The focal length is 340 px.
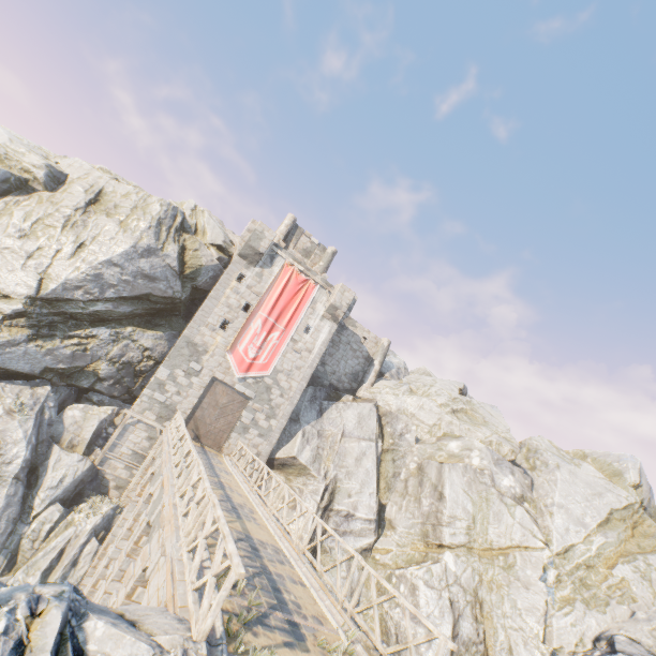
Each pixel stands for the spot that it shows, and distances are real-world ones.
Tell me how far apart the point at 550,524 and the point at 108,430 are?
26538 millimetres

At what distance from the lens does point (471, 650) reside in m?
16.5

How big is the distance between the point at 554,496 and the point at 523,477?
2.42 meters

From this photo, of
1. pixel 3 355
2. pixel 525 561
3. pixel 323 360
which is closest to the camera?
pixel 3 355

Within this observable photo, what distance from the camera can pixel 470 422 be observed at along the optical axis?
28692 mm

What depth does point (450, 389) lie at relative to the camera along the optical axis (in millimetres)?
32228

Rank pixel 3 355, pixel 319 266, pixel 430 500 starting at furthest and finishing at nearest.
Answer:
1. pixel 319 266
2. pixel 430 500
3. pixel 3 355

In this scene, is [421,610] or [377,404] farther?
[377,404]

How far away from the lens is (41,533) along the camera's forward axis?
16083mm

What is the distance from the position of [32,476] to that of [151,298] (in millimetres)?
11179

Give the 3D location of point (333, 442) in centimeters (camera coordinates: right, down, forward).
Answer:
(44, 854, 2553)

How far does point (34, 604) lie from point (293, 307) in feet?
71.6

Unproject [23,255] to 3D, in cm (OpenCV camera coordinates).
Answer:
(-1664, -394, 1871)

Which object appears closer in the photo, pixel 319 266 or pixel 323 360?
pixel 323 360

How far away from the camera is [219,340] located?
2263 cm

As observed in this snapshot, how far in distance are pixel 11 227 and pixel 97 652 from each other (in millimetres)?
23759

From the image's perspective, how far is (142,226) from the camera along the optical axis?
2183 cm

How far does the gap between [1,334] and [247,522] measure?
16257 mm

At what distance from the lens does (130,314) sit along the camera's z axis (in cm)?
2155

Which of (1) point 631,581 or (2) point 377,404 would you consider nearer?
(1) point 631,581

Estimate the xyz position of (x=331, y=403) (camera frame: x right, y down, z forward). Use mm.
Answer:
(308, 6130, 27691)

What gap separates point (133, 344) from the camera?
844 inches

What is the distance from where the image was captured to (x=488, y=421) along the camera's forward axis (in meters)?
29.6
